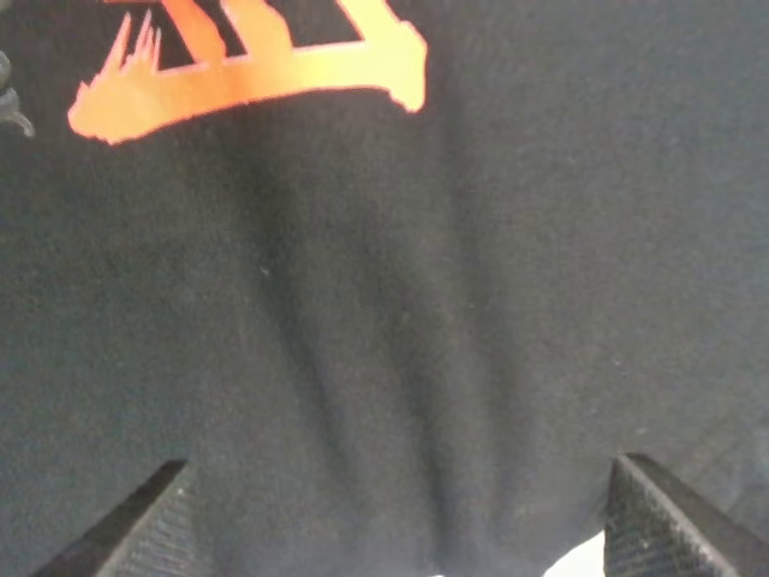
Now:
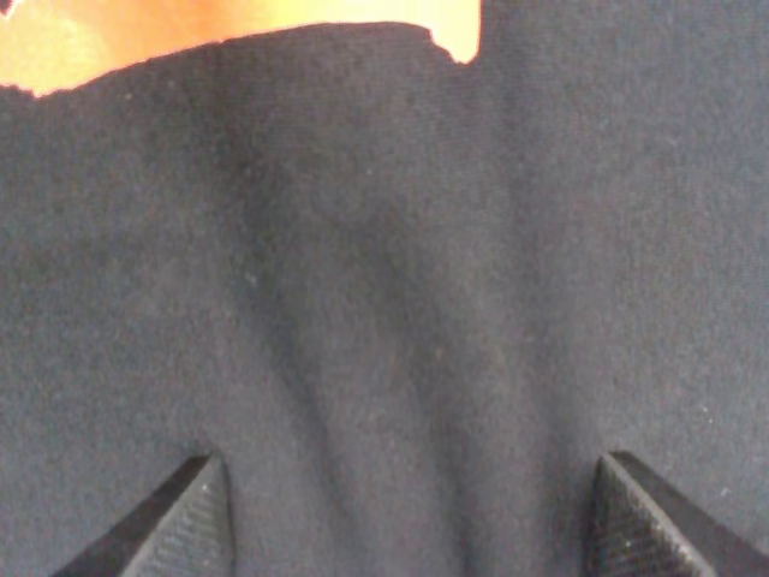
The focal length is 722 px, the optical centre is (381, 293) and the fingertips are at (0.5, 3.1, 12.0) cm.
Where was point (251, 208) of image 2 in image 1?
[265, 218]
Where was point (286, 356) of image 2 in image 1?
[291, 329]
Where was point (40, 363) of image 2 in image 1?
[106, 340]
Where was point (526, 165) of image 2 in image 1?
[465, 180]
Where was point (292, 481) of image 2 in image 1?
[296, 430]
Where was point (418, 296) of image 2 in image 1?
[389, 275]
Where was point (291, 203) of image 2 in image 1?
[295, 212]
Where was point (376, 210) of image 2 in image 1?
[357, 214]
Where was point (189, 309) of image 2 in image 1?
[218, 296]
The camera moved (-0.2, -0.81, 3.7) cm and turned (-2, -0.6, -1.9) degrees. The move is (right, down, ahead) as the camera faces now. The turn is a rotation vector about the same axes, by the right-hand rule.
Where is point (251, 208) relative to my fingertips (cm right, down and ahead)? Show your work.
Same point in image 1: (265, 218)
Lens distortion: small
Without the rotation = (265, 218) rotated by (2, 0.6, 1.9) degrees = (275, 189)
Disparity in x = 275 - 251 = 24 px
Pixels from centre = 275 - 381 = -106 px
Depth = (focal length × move right - pixels from centre × move ahead) / disparity = (722 × (-0.2) - (-106) × 3.7) / 24 = (-144.4 - (-392.2)) / 24 = 247.8 / 24 = 10.3 cm
Right of the camera = (x - centre x) × depth / focal length = (251 - 381) × 10.3 / 722 = -1.9 cm
Down from the camera = (y - centre y) × depth / focal length = (208 - 293) × 10.3 / 722 = -1.2 cm
Offset = (right, down, depth) - fingertips = (-1.9, -1.2, 10.3) - (0.5, 3.1, 12.0) = (-2.4, -4.3, -1.7) cm
Between the fingers? no
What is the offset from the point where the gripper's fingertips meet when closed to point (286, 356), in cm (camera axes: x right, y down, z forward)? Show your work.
Same point in image 1: (291, 329)
Lens distortion: small
Without the rotation = (291, 329) rotated by (2, 0.6, 1.9) degrees = (298, 301)
Disparity in y = 301 - 356 = -55 px
Pixels from centre = 301 - 293 = 8 px
Depth = (focal length × move down - pixels from centre × move ahead) / disparity = (722 × (-0.81) - 8 × 3.7) / (-55) = (-584.82 - 29.6) / (-55) = -614.42 / (-55) = 11.2 cm
Right of the camera = (x - centre x) × depth / focal length = (286 - 381) × 11.2 / 722 = -1.5 cm
Down from the camera = (y - centre y) × depth / focal length = (356 - 293) × 11.2 / 722 = 1.0 cm
Offset = (right, down, depth) - fingertips = (-1.5, 1.0, 11.2) - (0.5, 3.1, 12.0) = (-2.0, -2.1, -0.8) cm
Between the fingers? no
